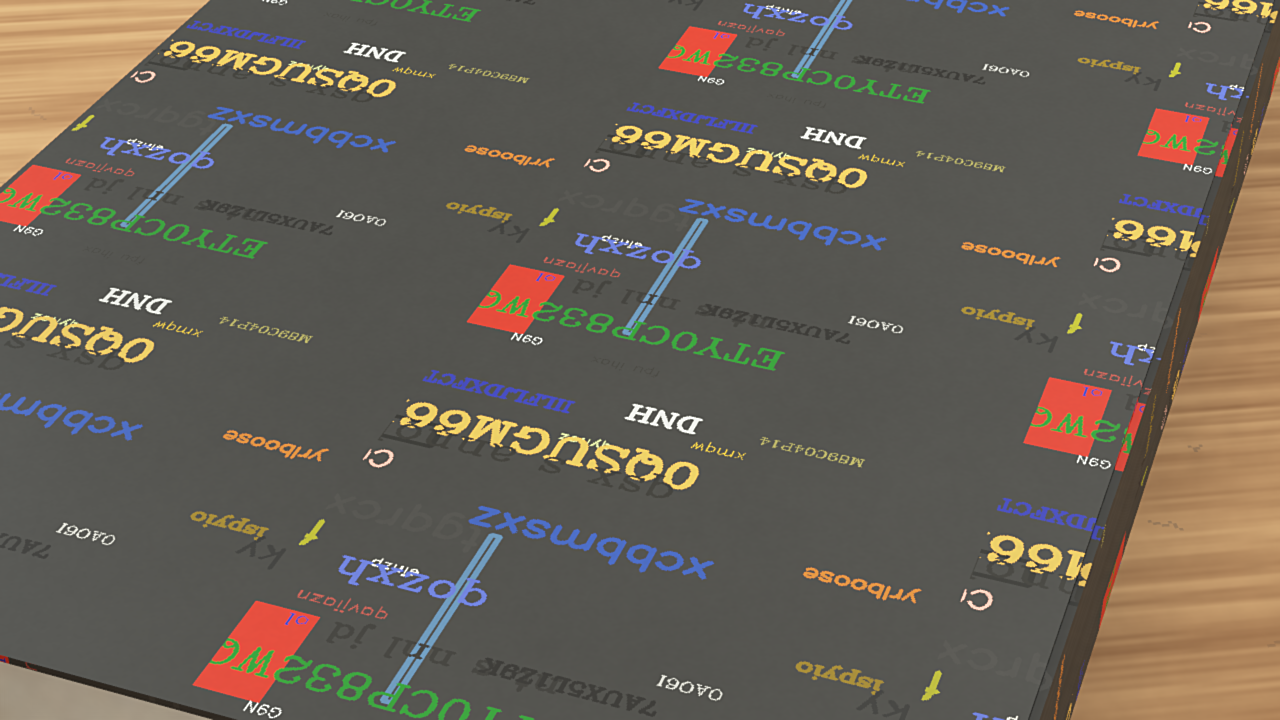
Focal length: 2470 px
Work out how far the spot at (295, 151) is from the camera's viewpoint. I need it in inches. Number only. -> 13.8
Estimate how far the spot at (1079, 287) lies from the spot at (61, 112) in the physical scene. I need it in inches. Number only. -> 7.1
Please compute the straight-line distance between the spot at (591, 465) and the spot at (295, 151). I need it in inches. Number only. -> 3.3
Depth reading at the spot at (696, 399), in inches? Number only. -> 11.9
